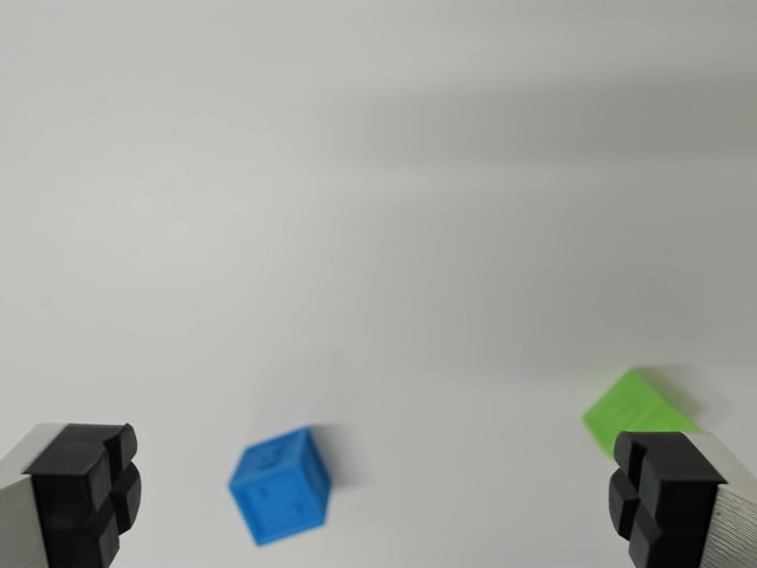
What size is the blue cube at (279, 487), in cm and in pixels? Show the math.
True size ≈ 6.9 cm
Edges: (237, 502), (326, 471)
Apparent size = √((326 - 237)² + (502 - 471)²) = 94 px
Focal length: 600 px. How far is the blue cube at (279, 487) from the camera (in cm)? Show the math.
Depth = focal length × true size / apparent size = 600 × 6.9 / 94 = 44.0 cm
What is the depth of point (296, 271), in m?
0.44
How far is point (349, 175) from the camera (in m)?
0.42
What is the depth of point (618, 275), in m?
0.43
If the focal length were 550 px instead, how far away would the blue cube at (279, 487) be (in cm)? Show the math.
Depth = focal length × true size / apparent size = 550 × 6.9 / 94 = 40.4 cm
